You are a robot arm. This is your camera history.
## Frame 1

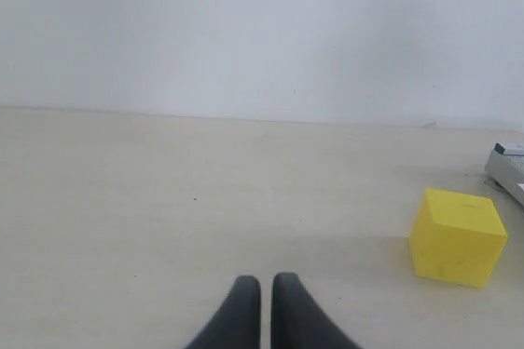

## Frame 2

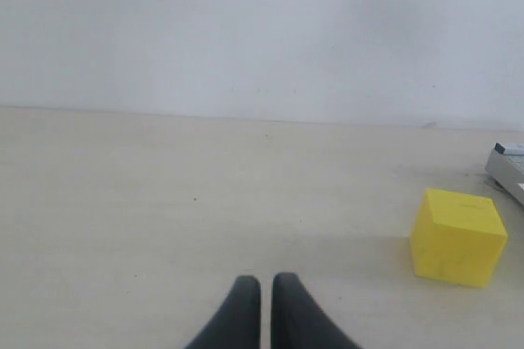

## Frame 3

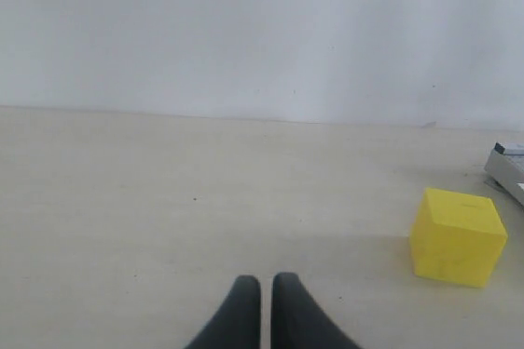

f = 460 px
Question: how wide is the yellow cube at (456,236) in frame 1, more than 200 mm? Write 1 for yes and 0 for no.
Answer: 0

